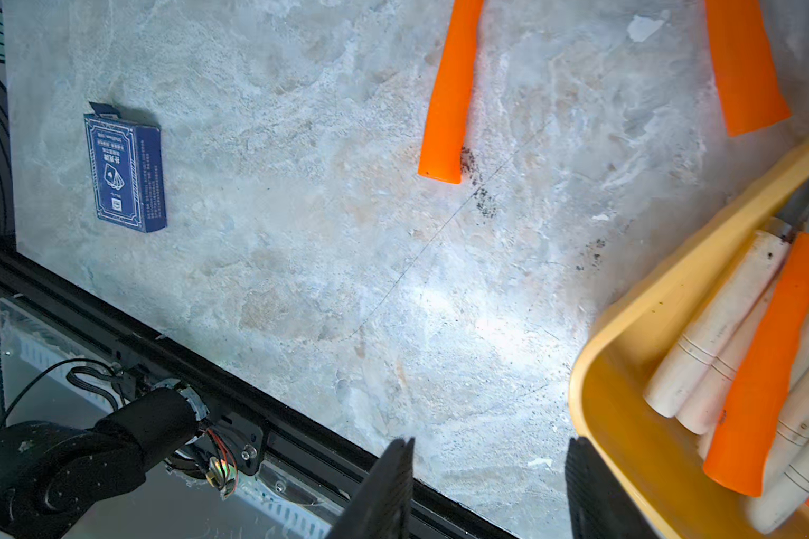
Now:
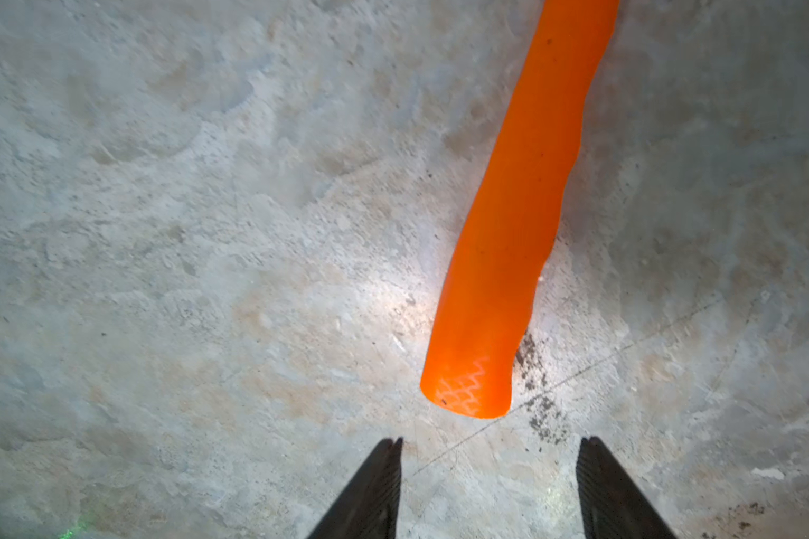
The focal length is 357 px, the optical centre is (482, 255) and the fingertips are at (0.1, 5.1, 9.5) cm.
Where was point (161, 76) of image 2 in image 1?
[307, 49]
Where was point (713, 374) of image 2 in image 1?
[559, 160]
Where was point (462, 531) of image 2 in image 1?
[449, 289]
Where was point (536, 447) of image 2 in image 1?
[481, 222]
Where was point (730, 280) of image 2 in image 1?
[556, 106]
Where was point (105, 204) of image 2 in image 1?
[278, 114]
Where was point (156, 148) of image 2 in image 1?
[303, 83]
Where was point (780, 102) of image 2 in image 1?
[558, 19]
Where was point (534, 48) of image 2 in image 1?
[454, 11]
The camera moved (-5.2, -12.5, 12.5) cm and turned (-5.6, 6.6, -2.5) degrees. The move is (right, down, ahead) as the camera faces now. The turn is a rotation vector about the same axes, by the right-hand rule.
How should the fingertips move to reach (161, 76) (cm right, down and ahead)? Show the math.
Match in image 1: (307, 49)
Lens distortion: small, but non-square pixels can throw off triangulation
Depth by eye ≈ 11.7 cm
Right of the camera ≈ -10.6 cm
Down from the camera ≈ -5.5 cm
Offset = (right, down, depth) − fingertips = (-10.6, -5.5, 11.7) − (0.1, 5.1, 9.5) = (-10.7, -10.6, 2.2) cm
Between the fingers? no
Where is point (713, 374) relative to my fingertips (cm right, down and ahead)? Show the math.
Match in image 1: (559, 160)
Lens distortion: small, but non-square pixels can throw off triangulation
Depth by eye ≈ 12.5 cm
Right of the camera ≈ 8.1 cm
Down from the camera ≈ 3.9 cm
Offset = (right, down, depth) − fingertips = (8.1, 3.9, 12.5) − (0.1, 5.1, 9.5) = (8.0, -1.2, 3.0) cm
Between the fingers? no
